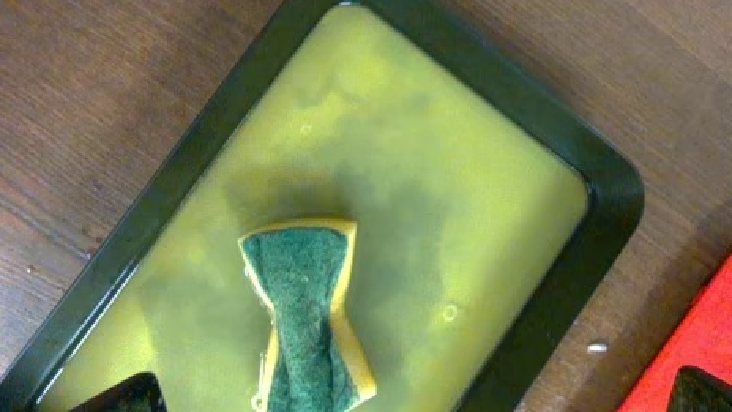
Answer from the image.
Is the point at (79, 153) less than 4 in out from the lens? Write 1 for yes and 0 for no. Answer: 0
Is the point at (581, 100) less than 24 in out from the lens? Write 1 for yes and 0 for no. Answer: 1
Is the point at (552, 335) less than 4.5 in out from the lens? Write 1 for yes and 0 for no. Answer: 0
